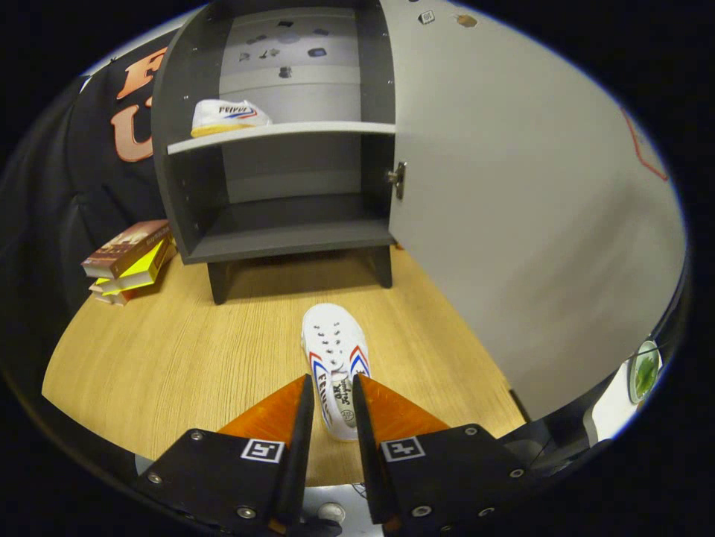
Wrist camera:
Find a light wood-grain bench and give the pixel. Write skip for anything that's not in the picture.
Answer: (171, 358)
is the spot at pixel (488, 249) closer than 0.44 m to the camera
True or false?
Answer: true
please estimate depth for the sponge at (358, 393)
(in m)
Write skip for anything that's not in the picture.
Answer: skip
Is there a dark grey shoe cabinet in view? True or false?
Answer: true
